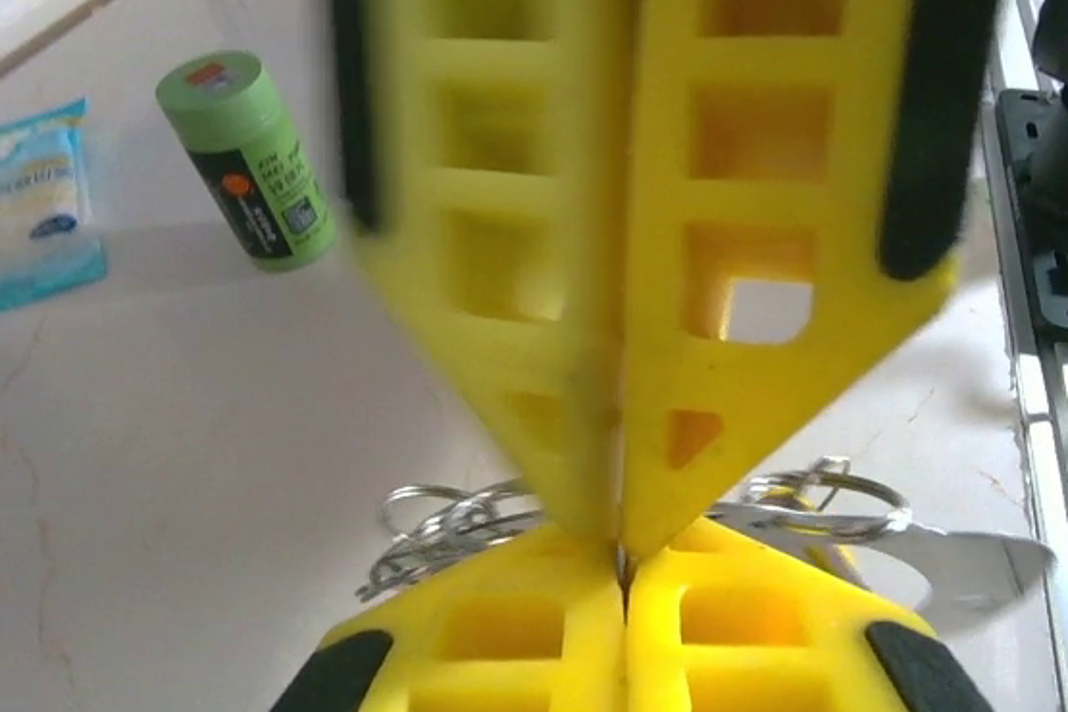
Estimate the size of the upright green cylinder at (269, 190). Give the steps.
Physical span ≈ 11.6 cm
Edge pixels: (196, 58), (310, 263)
Span in pixels = √((310 − 196)² + (263 − 58)²) = 235 px
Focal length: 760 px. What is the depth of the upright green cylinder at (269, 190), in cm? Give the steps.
Depth = focal length × physical span ÷ span in pixels = 760 × 11.6 ÷ 235 = 37.5 cm
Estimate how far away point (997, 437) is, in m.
0.320
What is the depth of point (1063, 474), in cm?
30.8
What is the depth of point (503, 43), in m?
0.062
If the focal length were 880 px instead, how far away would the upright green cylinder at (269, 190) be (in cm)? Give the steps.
Depth = focal length × physical span ÷ span in pixels = 880 × 11.6 ÷ 235 = 43.4 cm
